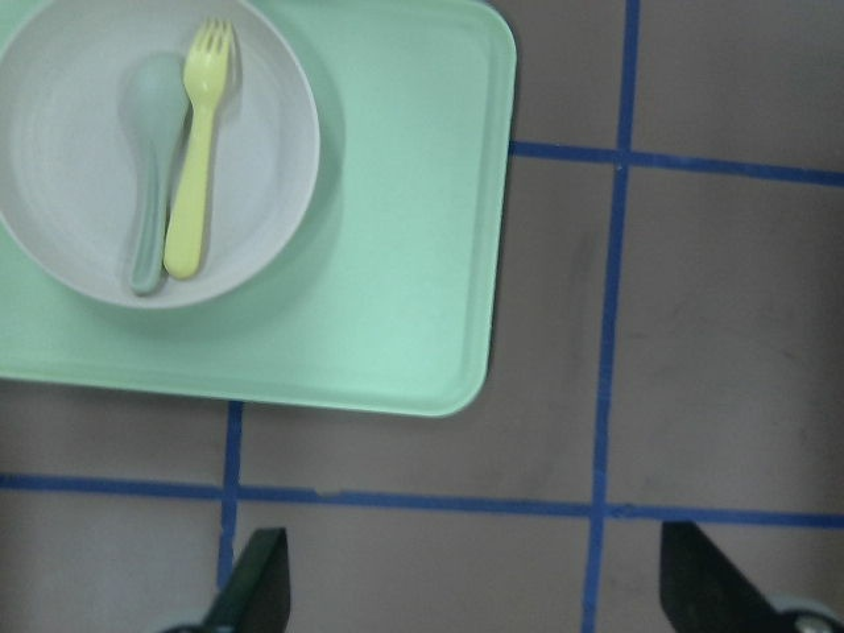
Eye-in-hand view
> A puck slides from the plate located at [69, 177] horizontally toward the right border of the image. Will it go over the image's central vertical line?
Yes.
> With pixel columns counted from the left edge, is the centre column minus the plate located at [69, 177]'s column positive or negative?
Positive.
